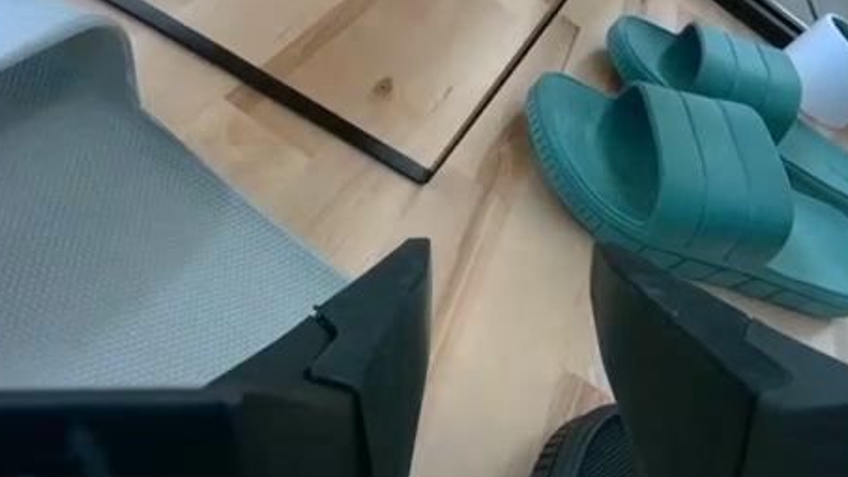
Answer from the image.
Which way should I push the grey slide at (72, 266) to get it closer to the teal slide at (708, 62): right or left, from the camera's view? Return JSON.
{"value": "right"}
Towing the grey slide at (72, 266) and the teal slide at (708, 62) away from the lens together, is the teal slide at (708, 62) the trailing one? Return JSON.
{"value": "no"}
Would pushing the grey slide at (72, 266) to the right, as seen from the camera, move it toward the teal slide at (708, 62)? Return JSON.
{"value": "yes"}
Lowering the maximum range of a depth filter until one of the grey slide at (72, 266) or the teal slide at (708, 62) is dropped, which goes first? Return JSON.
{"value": "the teal slide"}
